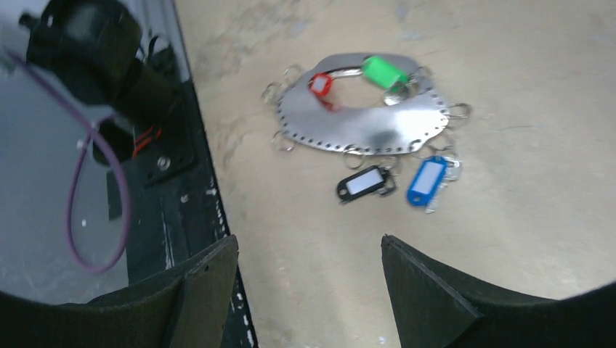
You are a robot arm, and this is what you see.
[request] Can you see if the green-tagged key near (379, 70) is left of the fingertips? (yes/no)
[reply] No
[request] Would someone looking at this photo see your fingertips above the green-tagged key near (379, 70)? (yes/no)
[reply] No.
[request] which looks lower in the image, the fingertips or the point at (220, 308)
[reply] The point at (220, 308) is lower in the image.
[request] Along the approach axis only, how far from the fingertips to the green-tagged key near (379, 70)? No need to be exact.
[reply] 21 centimeters more.
